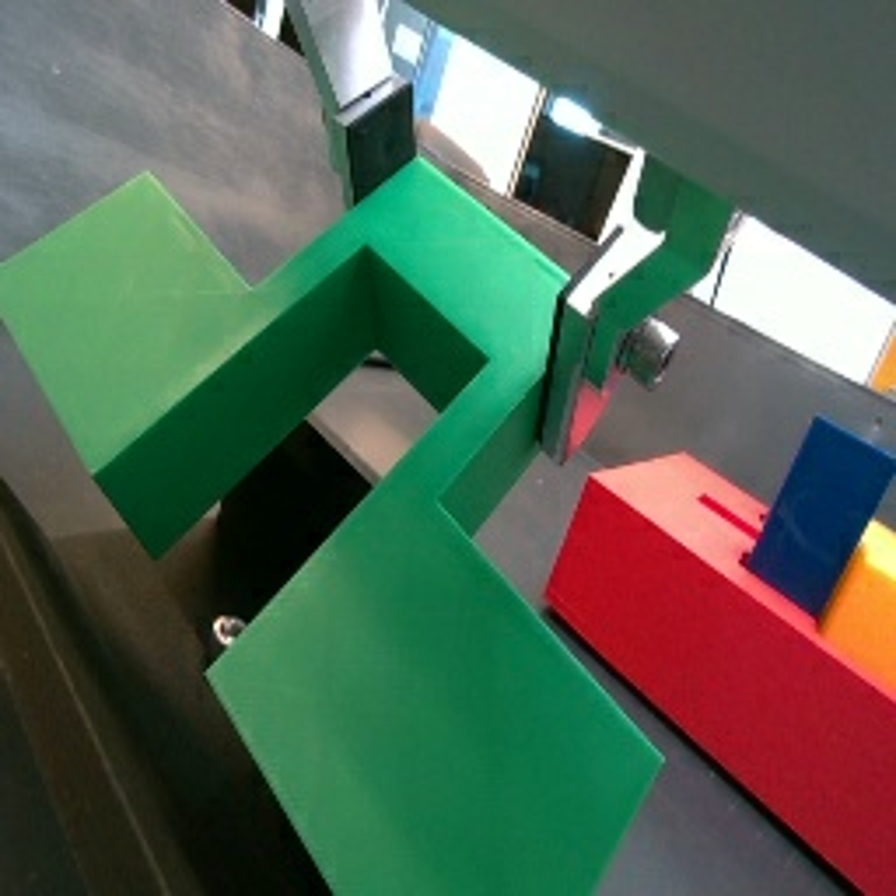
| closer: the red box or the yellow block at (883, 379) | The red box. |
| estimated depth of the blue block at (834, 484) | 21.6 cm. |
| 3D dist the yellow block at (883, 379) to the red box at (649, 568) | 40.0 cm. |
